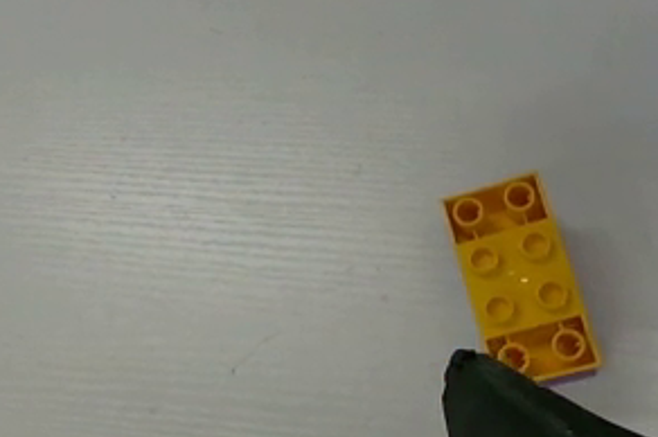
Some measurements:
I'm curious how wide the orange-yellow lego seen at column 532, row 318 is. Roughly is fine. Spell it out.
Answer:
thirty millimetres
How long is the orange-yellow lego seen at column 532, row 318 from one end to the other? Roughly is fine. Spell it out.
Answer:
sixty-one millimetres
Looking at this photo, what's the depth of the orange-yellow lego seen at column 532, row 318? Roughly is fine. Spell it out.
Answer:
two hundred sixty-five millimetres
